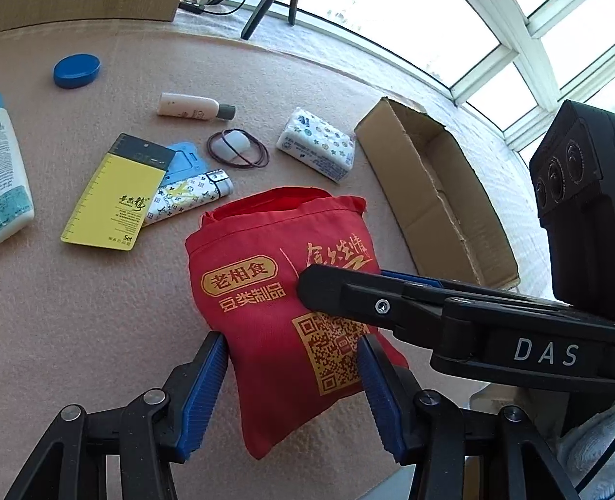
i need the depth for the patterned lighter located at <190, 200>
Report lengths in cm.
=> About 19.6 centimetres.
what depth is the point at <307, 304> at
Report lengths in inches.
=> About 4.7 inches.
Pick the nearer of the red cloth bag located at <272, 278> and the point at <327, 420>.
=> The red cloth bag located at <272, 278>.
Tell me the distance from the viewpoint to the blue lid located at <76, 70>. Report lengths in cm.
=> About 18.2 centimetres.
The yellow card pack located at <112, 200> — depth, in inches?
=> About 6.5 inches.
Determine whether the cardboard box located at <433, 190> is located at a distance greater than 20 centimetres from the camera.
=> Yes.
